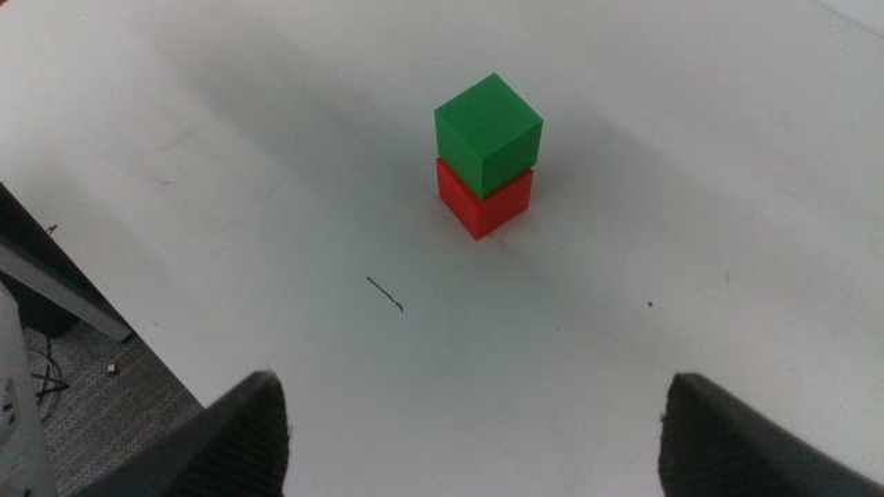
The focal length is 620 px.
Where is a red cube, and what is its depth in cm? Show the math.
Position in the image: (484, 214)
Opposite edges: (441, 196), (526, 208)
Span in the image = √((526 − 441)² + (208 − 196)²) = 86 px
Real span ≈ 6.4 cm
Depth = focal length × real span / span in the image = 620 × 6.4 / 86 = 46.1 cm
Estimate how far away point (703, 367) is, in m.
0.42
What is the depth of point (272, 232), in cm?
47.5
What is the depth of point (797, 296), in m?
0.44
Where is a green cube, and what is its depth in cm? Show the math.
Position in the image: (489, 126)
Opposite edges: (460, 94), (517, 175)
Span in the image = √((517 − 460)² + (175 − 94)²) = 99 px
Real span ≈ 6.5 cm
Depth = focal length × real span / span in the image = 620 × 6.5 / 99 = 40.7 cm
